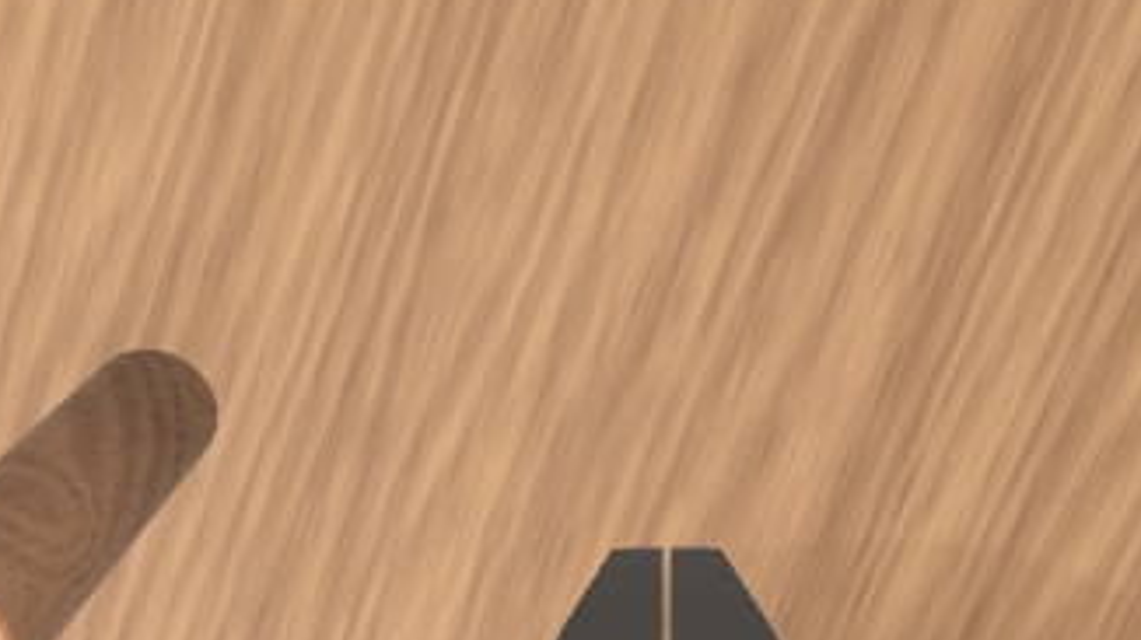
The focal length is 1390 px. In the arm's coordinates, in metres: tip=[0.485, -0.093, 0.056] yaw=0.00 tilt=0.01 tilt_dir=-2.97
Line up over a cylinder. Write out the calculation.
Cylinder: pixel (19, 550)
Where the gripper would land: (673, 253)
Gap right in the picture ≈ -0.091 m
Gap up in the picture ≈ -0.022 m
Picture right, in the arm's axes = (cos(yaw), sin(yaw)) = (cos(0.00), sin(0.00)) = (1.000, 0.000)
Picture up, in the arm's axes = (-sin(yaw), cos(yaw)) = (0.000, 1.000)
Move = gap right × picture right + gap up × picture up = -0.091 × (1.000, 0.000) + (-0.022) × (0.000, 1.000) = (-0.091, -0.022) m
Target = tip + move = (0.485, -0.093) + (-0.091, -0.022) = (0.394, -0.115) m
Length of the move = √((-0.091)² + (-0.022)²) = 0.094 m
Already lined up (within 0.02 m)? 0.094 ≥ 0.02, so no
